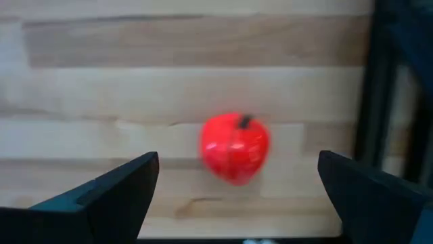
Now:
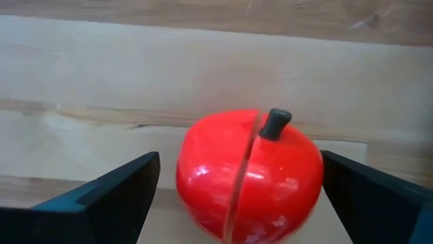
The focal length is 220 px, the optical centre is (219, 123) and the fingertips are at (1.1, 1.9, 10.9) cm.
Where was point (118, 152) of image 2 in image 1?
[162, 140]
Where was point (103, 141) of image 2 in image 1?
[153, 134]
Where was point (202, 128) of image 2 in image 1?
[209, 125]
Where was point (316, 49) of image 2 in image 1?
[272, 73]
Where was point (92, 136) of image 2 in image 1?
[146, 132]
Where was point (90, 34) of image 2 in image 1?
[138, 74]
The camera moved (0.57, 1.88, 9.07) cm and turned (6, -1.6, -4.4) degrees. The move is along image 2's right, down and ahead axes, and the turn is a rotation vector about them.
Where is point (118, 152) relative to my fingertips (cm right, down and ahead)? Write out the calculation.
Same point in image 1: (162, 140)
Lens distortion: small
With the camera's turn undone = (162, 140) rotated by (-6, 1.6, 4.4) degrees = (166, 159)
Shift in x = 166 - 118 = 48 px
Pixels from centre = 166 - 219 = -53 px
Depth = (focal length · move right - pixels from centre · move ahead) / shift = (220 · 0.57 - (-53) · 9.07) / 48 = (125.4 - (-480.71)) / 48 = 606.11 / 48 = 12.6 cm
Right of the camera = (x - centre x) · depth / focal length = (118 - 219) · 12.6 / 220 = -5.8 cm
Down from the camera = (y - centre y) · depth / focal length = (152 - 123) · 12.6 / 220 = 1.7 cm
From the fingertips = (right, down, depth) - fingertips = (-5.8, 1.7, 12.6) - (1.1, 1.9, 10.9) = (-6.9, -0.2, 1.7) cm
Is that point where the fingertips would close? no
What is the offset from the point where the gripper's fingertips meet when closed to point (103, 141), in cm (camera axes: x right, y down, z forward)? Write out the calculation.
Same point in image 1: (153, 134)
Lens distortion: small
With the camera's turn undone = (153, 134) rotated by (-6, 1.6, 4.4) degrees = (158, 152)
Shift in x = 158 - 103 = 55 px
Pixels from centre = 158 - 219 = -61 px
Depth = (focal length · move right - pixels from centre · move ahead) / shift = (220 · 0.57 - (-61) · 9.07) / 55 = (125.4 - (-553.27)) / 55 = 678.67 / 55 = 12.3 cm
Right of the camera = (x - centre x) · depth / focal length = (103 - 219) · 12.3 / 220 = -6.5 cm
Down from the camera = (y - centre y) · depth / focal length = (141 - 123) · 12.3 / 220 = 1.0 cm
From the fingertips = (right, down, depth) - fingertips = (-6.5, 1.0, 12.3) - (1.1, 1.9, 10.9) = (-7.6, -0.9, 1.4) cm
Is that point where the fingertips would close? no
